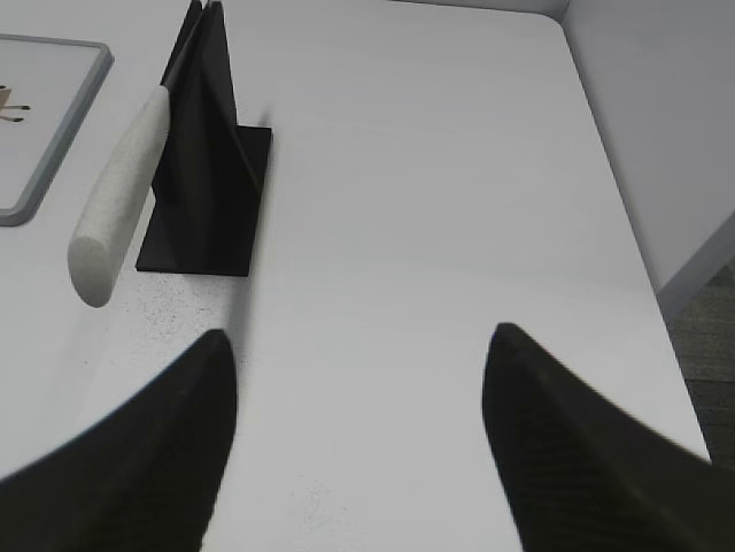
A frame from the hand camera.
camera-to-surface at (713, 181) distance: 38 centimeters
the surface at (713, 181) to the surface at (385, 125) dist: 27 centimeters
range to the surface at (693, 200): 40 centimeters
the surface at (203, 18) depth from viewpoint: 37 centimeters
